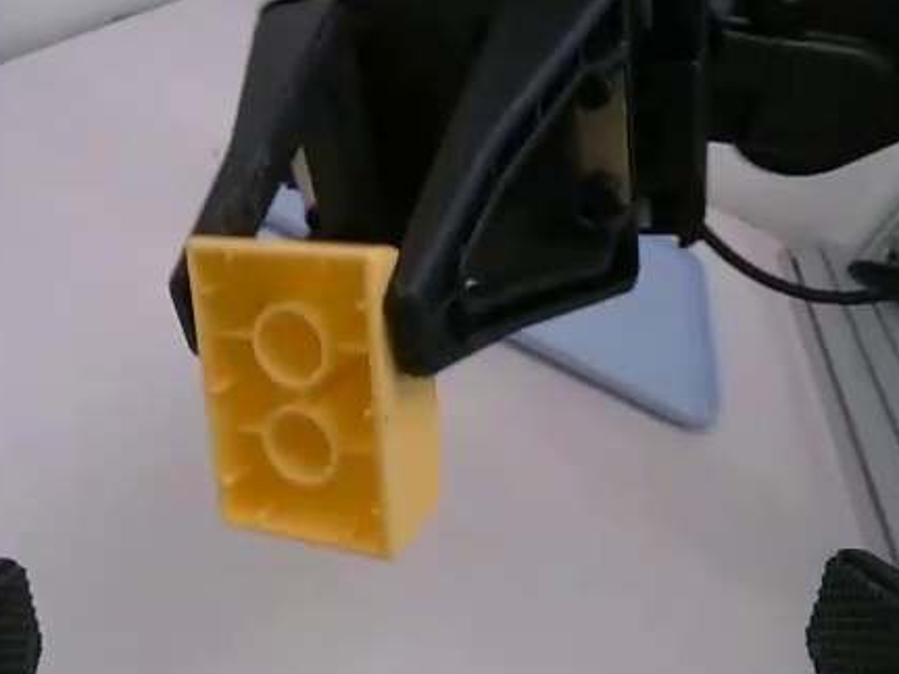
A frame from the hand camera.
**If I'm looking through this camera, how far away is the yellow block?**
Around 121 mm.

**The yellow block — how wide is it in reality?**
Around 35 mm.

